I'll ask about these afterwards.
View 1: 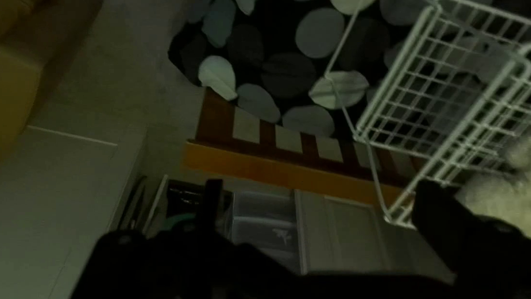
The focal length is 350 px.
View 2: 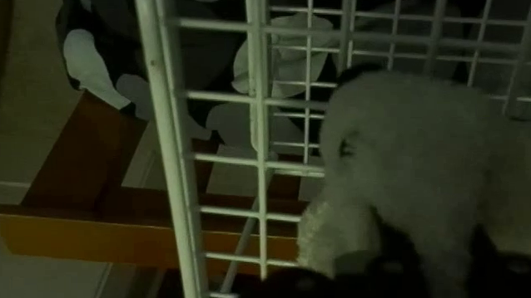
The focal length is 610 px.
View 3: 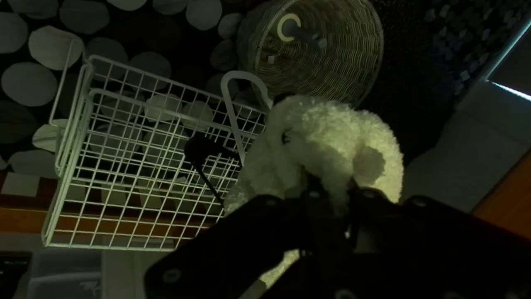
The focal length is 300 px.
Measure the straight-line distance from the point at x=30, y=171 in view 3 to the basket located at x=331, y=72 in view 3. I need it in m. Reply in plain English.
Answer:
Roughly 0.75 meters.
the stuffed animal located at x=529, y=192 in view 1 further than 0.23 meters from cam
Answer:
Yes.
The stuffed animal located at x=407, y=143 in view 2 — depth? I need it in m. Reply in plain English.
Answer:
Its depth is about 0.16 meters.
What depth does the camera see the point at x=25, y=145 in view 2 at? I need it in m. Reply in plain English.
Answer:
The point at x=25, y=145 in view 2 sits about 1.82 meters away.
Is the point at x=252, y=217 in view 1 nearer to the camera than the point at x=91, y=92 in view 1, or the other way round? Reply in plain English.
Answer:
The point at x=91, y=92 in view 1 is closest.
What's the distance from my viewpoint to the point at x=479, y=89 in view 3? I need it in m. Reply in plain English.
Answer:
The depth is 1.14 meters.
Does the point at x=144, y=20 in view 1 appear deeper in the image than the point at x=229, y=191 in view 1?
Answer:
No.
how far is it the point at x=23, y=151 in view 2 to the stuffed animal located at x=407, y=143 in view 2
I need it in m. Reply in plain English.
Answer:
1.80 meters
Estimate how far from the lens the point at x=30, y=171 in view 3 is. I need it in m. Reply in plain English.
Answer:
About 0.71 meters.
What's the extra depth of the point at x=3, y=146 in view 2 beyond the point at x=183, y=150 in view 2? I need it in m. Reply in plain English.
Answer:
The gap is 1.59 meters.
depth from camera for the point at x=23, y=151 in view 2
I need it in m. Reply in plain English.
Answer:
1.81 meters from the camera.
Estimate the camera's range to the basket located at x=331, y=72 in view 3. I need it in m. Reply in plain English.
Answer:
It's 0.75 meters away.
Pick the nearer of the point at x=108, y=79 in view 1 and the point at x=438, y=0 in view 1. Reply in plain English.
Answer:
It looks like the point at x=438, y=0 in view 1 is nearer.
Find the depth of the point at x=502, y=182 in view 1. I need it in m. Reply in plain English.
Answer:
Its depth is about 0.36 meters.
